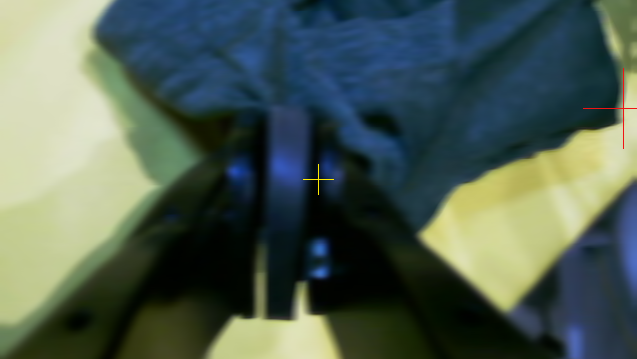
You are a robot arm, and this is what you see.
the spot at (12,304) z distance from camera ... 13.2 cm
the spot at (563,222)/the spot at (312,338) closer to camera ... the spot at (312,338)
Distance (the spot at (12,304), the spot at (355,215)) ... 10.6 cm
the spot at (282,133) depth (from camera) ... 10.0 cm
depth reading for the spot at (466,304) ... 7.1 cm
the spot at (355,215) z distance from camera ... 8.9 cm
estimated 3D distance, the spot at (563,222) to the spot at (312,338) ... 18.9 cm
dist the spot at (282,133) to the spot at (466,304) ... 4.8 cm
